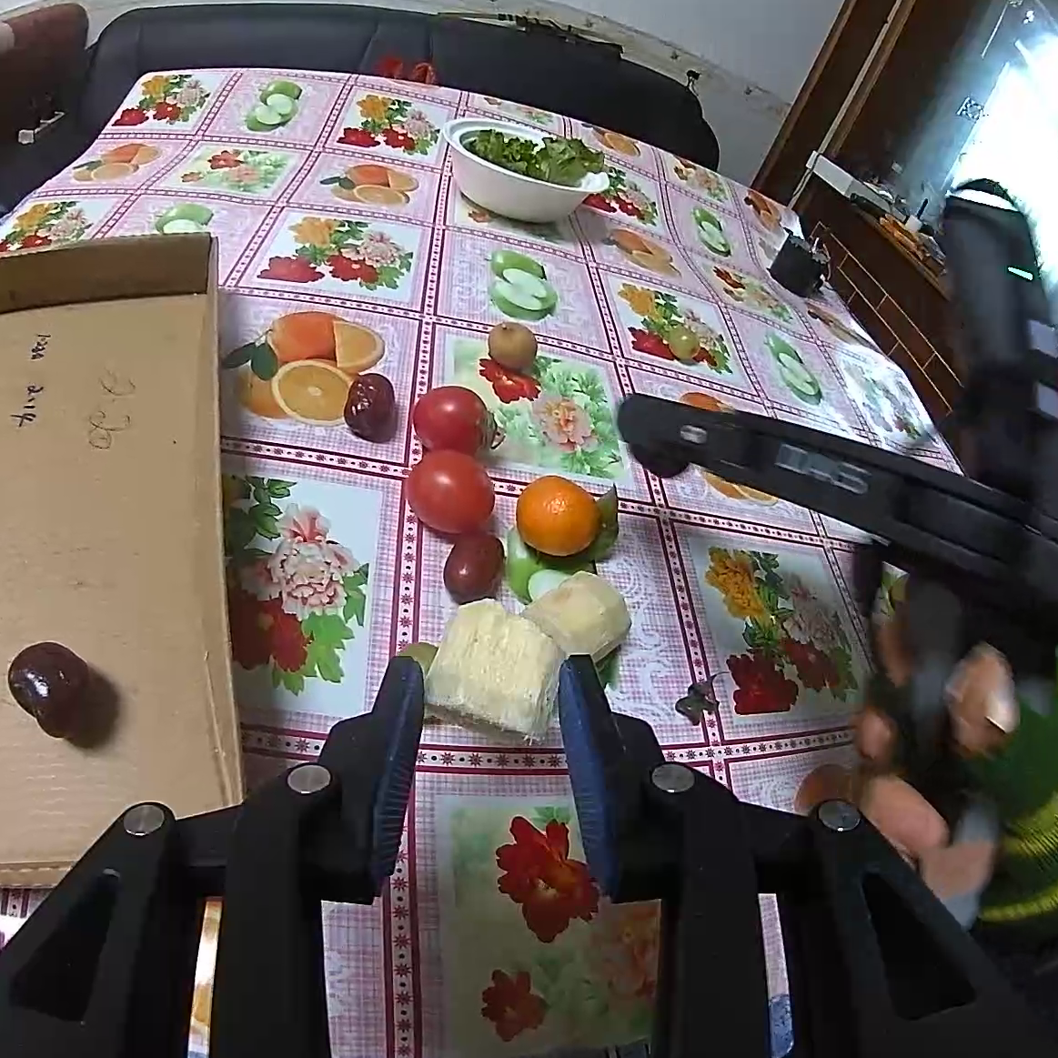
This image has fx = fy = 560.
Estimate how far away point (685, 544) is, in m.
0.262
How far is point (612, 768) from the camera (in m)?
0.083
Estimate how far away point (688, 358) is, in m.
0.366
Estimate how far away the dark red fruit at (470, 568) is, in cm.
21.8
